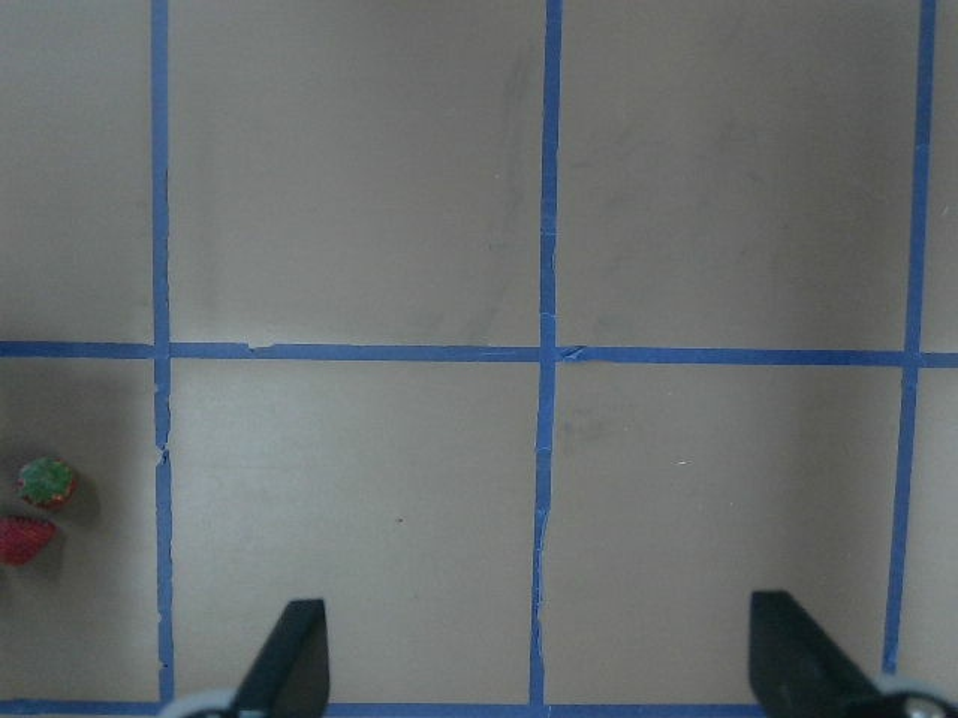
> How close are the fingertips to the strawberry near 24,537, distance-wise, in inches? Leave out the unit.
15.6
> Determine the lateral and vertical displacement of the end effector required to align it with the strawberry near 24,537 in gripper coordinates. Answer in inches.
left by 11.6, down by 3.0
